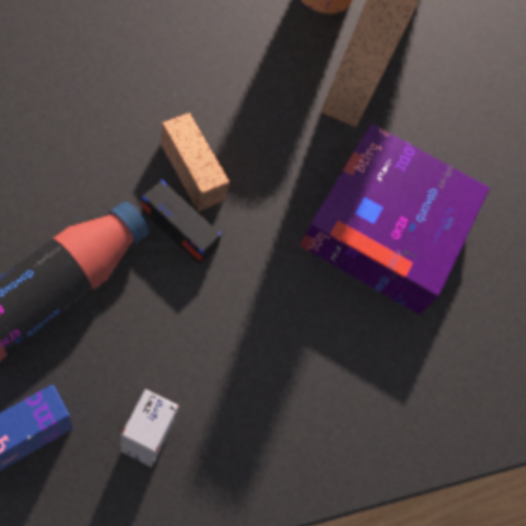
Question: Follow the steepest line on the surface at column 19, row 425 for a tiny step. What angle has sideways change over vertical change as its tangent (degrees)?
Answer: 90 deg

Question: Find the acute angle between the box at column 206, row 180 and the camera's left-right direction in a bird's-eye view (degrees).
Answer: 61 deg

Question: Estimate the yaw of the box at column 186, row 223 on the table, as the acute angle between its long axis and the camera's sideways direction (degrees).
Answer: 42 deg

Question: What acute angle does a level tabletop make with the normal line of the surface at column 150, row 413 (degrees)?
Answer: 90 deg

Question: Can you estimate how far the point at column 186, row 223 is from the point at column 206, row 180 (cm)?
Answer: 3.7 cm

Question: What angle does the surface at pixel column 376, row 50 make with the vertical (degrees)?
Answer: 0 deg

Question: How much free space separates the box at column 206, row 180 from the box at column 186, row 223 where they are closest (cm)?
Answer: 1.1 cm

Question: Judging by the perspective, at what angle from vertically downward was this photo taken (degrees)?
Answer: 25 deg

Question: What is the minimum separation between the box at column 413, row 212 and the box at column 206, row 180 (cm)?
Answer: 6.9 cm

